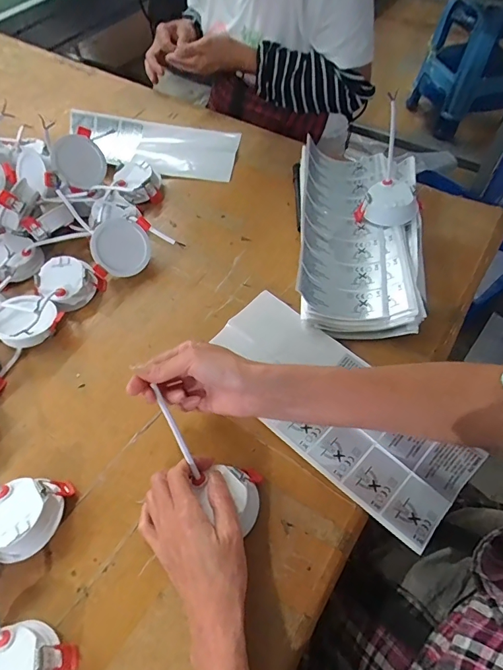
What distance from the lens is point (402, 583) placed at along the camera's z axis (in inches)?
15.61

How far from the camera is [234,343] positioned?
47.8 centimetres

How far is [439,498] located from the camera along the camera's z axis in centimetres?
38.9

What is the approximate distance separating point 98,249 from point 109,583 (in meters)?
0.37

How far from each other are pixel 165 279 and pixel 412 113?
2421 mm

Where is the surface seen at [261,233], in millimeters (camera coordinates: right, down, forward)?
(15, -145, 596)

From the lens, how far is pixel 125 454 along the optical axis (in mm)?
426

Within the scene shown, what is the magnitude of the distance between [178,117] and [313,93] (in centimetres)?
25.6

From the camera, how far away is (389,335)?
47.8 cm

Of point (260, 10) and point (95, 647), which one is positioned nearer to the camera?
point (95, 647)

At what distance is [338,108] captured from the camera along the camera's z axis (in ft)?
2.66

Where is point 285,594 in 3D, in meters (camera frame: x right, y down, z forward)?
(0.029, 0.221, 0.355)

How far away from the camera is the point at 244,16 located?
788 mm

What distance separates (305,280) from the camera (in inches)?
19.10

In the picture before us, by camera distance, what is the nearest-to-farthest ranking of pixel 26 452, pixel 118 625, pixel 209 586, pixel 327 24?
1. pixel 209 586
2. pixel 118 625
3. pixel 26 452
4. pixel 327 24

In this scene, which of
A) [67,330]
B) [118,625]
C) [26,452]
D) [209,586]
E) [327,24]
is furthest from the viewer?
[327,24]

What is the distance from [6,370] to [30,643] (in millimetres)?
278

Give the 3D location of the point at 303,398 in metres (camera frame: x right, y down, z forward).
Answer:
(0.046, 0.056, 0.366)

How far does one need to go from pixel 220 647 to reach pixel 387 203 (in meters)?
0.50

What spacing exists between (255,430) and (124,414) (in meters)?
0.14

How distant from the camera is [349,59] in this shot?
0.73 m

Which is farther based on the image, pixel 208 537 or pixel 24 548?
pixel 24 548

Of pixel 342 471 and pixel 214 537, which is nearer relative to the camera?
pixel 214 537
